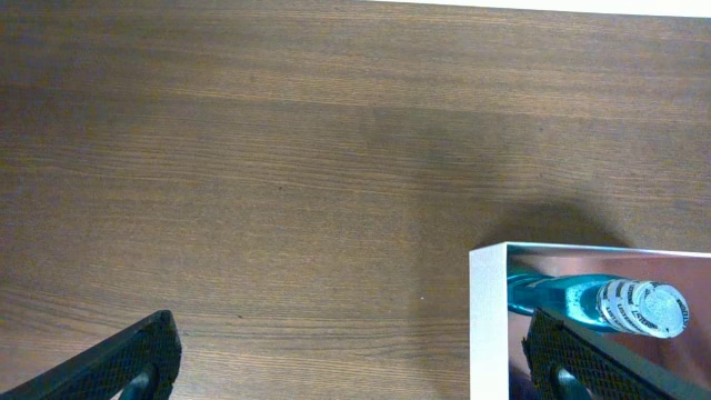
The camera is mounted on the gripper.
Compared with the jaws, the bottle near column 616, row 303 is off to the right.
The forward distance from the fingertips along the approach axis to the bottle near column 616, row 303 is 10.3 cm.
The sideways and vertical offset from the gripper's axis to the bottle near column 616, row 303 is 16.3 cm to the right and 8.5 cm down.
